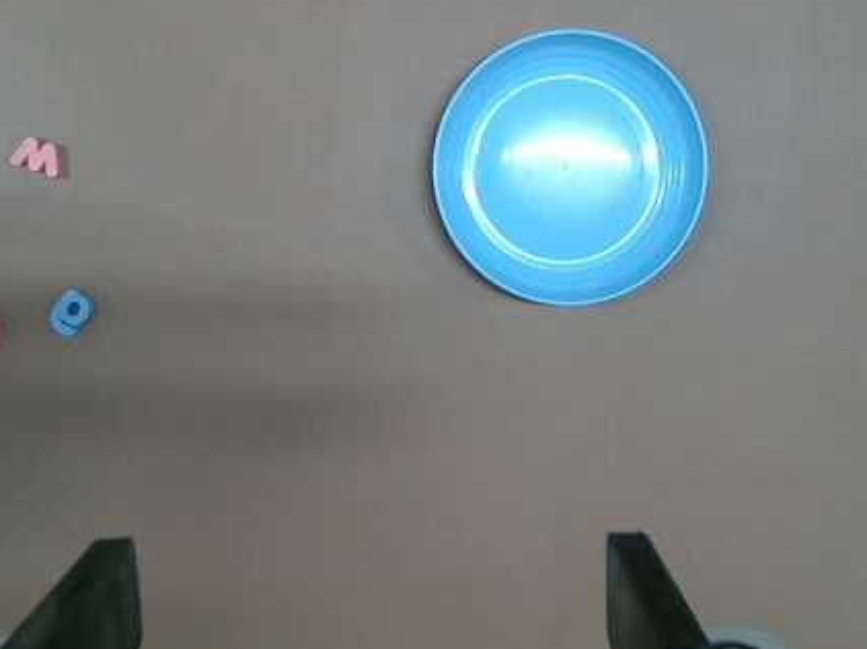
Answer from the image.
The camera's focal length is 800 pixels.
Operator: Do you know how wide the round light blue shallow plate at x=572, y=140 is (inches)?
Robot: I'd say 7.7 in.
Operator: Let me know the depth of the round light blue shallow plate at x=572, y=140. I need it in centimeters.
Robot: Approximately 58.5 cm.
